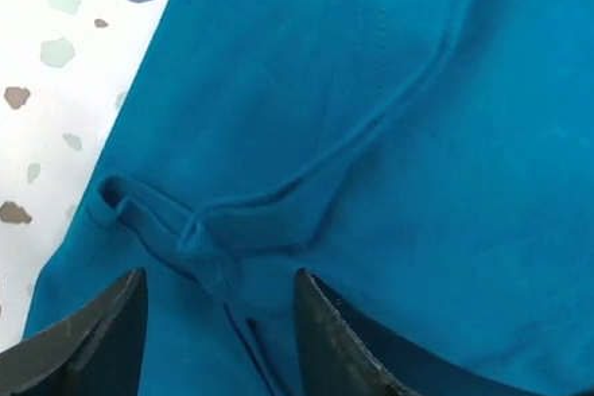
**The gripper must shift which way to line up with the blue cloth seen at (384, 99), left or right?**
right

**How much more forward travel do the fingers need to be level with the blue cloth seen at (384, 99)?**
about 2.7 cm

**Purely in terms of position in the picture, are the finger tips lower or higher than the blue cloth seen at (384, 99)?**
lower

